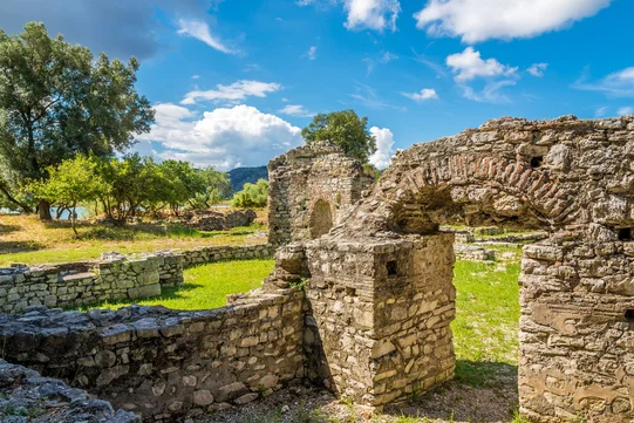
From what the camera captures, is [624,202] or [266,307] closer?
[624,202]

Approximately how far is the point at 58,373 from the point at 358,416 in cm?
392

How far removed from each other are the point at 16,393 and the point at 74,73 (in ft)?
109

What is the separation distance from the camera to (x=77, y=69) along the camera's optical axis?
30946 millimetres

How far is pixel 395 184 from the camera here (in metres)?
6.71

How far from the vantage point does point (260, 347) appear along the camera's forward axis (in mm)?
6647

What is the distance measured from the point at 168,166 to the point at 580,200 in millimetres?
37044

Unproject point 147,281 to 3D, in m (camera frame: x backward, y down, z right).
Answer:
(-13.13, 2.19, -5.28)

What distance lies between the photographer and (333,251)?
657cm

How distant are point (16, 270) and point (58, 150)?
19945mm

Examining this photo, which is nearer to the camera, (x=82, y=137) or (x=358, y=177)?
(x=358, y=177)

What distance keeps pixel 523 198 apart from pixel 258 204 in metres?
45.9

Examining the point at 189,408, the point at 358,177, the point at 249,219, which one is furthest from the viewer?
the point at 249,219

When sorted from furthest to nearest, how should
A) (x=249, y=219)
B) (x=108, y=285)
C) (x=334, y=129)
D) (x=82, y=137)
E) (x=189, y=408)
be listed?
(x=334, y=129), (x=249, y=219), (x=82, y=137), (x=108, y=285), (x=189, y=408)

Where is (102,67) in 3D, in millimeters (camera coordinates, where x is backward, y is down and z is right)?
(-31998, -10777, -16031)

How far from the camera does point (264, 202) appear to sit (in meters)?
51.1

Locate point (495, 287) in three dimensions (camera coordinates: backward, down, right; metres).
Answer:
(-13.50, 2.50, 5.85)

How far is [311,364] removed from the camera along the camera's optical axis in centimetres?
704

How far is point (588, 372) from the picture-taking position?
5094 mm

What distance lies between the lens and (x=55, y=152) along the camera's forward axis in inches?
1134

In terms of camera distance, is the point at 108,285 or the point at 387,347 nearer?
the point at 387,347

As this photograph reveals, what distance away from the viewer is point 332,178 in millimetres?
19237

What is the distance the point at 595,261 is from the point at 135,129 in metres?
37.1
